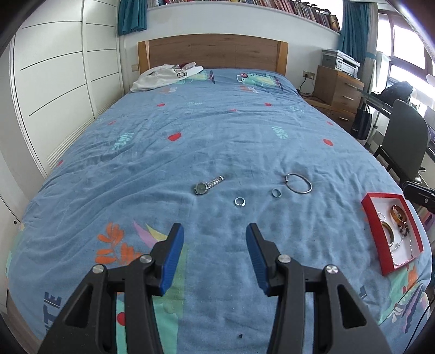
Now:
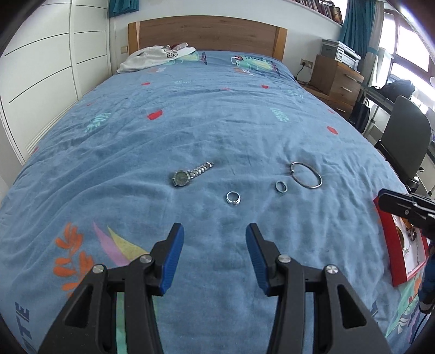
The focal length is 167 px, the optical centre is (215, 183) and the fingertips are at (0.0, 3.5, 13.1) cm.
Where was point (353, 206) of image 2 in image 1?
[339, 207]
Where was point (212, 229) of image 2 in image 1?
[225, 223]
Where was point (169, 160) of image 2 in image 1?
[191, 175]
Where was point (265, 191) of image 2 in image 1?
[264, 197]
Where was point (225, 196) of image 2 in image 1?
[233, 201]
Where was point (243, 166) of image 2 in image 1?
[247, 178]
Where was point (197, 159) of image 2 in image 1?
[212, 174]
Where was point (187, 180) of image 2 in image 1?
[205, 190]
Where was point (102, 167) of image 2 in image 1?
[137, 179]
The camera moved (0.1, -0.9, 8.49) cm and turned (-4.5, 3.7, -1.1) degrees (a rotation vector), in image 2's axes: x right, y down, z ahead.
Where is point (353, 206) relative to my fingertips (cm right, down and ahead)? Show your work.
In image 1: (339, 207)
Lens distortion: too large to triangulate
Depth by eye ≈ 22.5 cm
Right of the camera ≈ 25.0 cm
Down from the camera ≈ 4.2 cm
From the fingertips = (right, down, depth) − fingertips = (25.0, 4.2, 22.5) − (0.0, 3.5, 13.1) = (25.0, 0.7, 9.4) cm
Between the fingers? no
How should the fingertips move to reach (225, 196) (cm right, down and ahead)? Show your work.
In image 1: (233, 201)
Lens distortion: small
Corrected for the turn = (233, 201) rotated by (4.5, -3.7, 1.1) degrees = (222, 188)
Shift in y = 188 − 196 = -8 px, too small to triangulate
Depth by eye ≈ 23.0 cm
Right of the camera = (x − centre x) × depth ÷ focal length = (225 − 215) × 23.0 ÷ 167 = 1.4 cm
Down from the camera = (y − centre y) × depth ÷ focal length = (196 − 183) × 23.0 ÷ 167 = 1.8 cm
From the fingertips = (right, down, depth) − fingertips = (1.4, 1.8, 23.0) − (0.0, 3.5, 13.1) = (1.4, -1.7, 9.9) cm
Between the fingers? no
